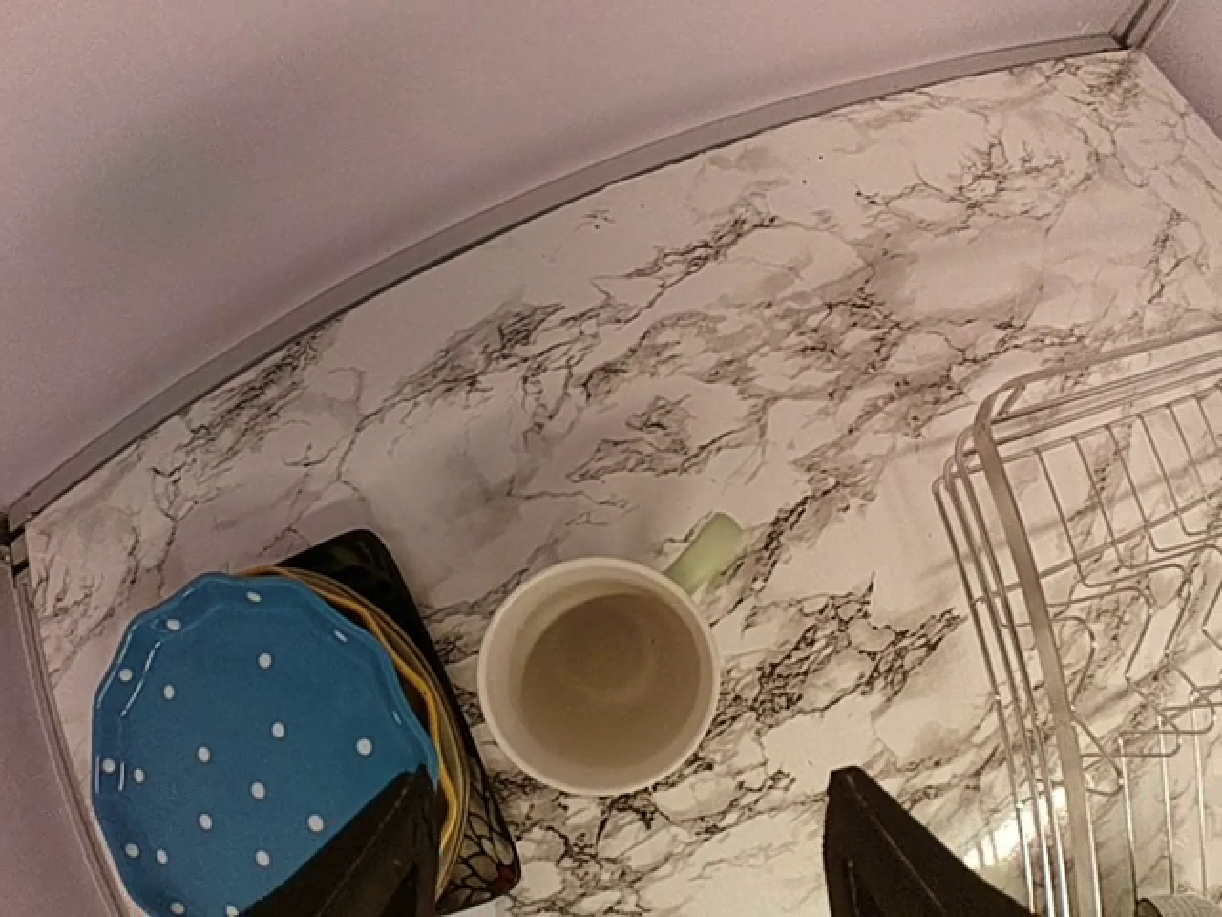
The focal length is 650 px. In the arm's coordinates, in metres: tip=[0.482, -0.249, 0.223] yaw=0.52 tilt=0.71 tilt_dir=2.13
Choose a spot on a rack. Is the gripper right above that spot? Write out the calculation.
Rack: at (1079, 488)
Spot straight below the gripper: (648, 714)
Gap right in the picture: about 0.257 m
Gap up in the picture: about 0.102 m
Picture right, in the arm's axes = (cos(yaw), sin(yaw)) = (cos(0.52), sin(0.52)) = (0.868, 0.497)
Picture up, in the arm's axes = (-sin(yaw), cos(yaw)) = (-0.497, 0.868)
Move = gap right * picture right + gap up * picture up = 0.257 * (0.868, 0.497) + 0.102 * (-0.497, 0.868) = (0.172, 0.216) m
Goal = tip + move = (0.482, -0.249) + (0.172, 0.216) = (0.654, -0.033) m
Distance to move = sqrt(0.172^2 + 0.216^2) = 0.276 m
Lined up (within 0.02 m)? 0.276 >= 0.02, so no
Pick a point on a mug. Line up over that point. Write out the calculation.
Mug: at (600, 673)
Spot straight below the gripper: (648, 714)
Gap right in the picture: about -0.023 m
Gap up in the picture: about 0.019 m
Picture right, in the arm's axes = (cos(yaw), sin(yaw)) = (cos(0.52), sin(0.52)) = (0.868, 0.497)
Picture up, in the arm's axes = (-sin(yaw), cos(yaw)) = (-0.497, 0.868)
Move = gap right * picture right + gap up * picture up = -0.023 * (0.868, 0.497) + 0.019 * (-0.497, 0.868) = (-0.029, 0.005) m
Goal = tip + move = (0.482, -0.249) + (-0.029, 0.005) = (0.453, -0.244) m
Distance to move = sqrt((-0.029)^2 + 0.005^2) = 0.029 m
Lined up before moving (within 0.02 m)? 0.029 >= 0.02, so no
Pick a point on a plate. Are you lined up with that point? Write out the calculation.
Plate: at (235, 759)
Spot straight below the gripper: (648, 714)
Gap right in the picture: about -0.191 m
Gap up in the picture: about -0.031 m
Picture right, in the arm's axes = (cos(yaw), sin(yaw)) = (cos(0.52), sin(0.52)) = (0.868, 0.497)
Picture up, in the arm's axes = (-sin(yaw), cos(yaw)) = (-0.497, 0.868)
Move = gap right * picture right + gap up * picture up = -0.191 * (0.868, 0.497) + (-0.031) * (-0.497, 0.868) = (-0.150, -0.122) m
Goal = tip + move = (0.482, -0.249) + (-0.150, -0.122) = (0.332, -0.371) m
Distance to move = sqrt((-0.150)^2 + (-0.122)^2) = 0.193 m
Lined up (within 0.02 m)? 0.193 >= 0.02, so no
